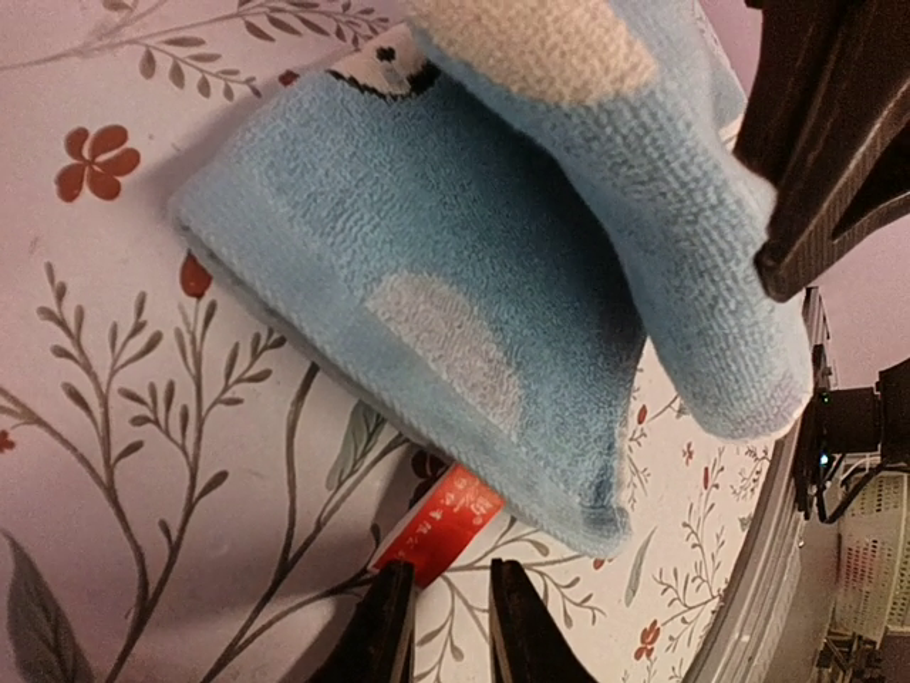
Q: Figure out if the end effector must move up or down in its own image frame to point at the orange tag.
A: Up in the wrist-cam view.
